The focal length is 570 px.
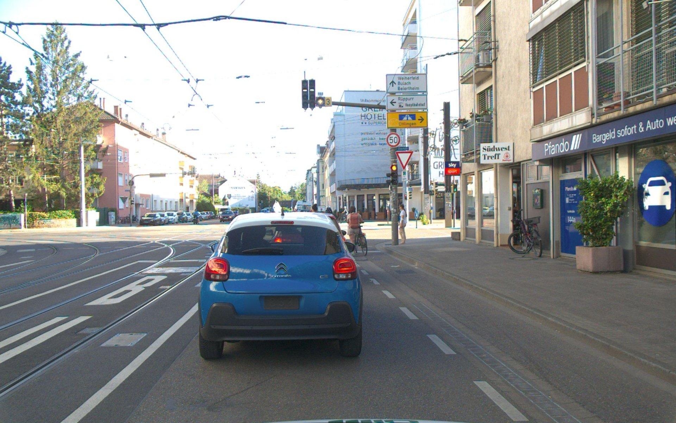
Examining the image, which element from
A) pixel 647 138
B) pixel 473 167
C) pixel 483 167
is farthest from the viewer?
pixel 473 167

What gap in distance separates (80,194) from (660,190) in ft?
225

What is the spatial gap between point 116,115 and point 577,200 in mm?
76073

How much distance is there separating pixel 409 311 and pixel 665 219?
17.9ft

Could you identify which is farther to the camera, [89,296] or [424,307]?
[89,296]

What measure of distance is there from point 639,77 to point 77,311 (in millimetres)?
11066

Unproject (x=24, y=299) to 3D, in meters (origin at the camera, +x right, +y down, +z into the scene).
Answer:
(-5.63, 1.53, 10.01)

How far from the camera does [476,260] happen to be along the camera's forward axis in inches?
588

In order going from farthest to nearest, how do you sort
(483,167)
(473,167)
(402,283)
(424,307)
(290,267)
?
(473,167) > (483,167) > (402,283) > (424,307) > (290,267)

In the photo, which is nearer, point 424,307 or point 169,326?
point 169,326

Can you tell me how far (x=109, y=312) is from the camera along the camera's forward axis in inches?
338

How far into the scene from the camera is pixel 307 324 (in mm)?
5470

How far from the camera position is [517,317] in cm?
811

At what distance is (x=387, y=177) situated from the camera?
244 ft

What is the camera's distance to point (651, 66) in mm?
9862

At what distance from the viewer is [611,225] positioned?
11.5m

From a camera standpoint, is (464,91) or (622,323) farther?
(464,91)

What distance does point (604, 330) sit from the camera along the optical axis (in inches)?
261

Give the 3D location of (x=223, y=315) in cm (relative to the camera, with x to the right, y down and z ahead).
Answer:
(-116, 99, 548)

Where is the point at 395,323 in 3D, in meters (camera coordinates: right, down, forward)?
(0.72, 1.52, 7.84)

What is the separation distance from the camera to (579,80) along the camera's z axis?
12383 mm

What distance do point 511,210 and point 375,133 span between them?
56273mm

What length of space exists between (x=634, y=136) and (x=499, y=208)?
8.56 m
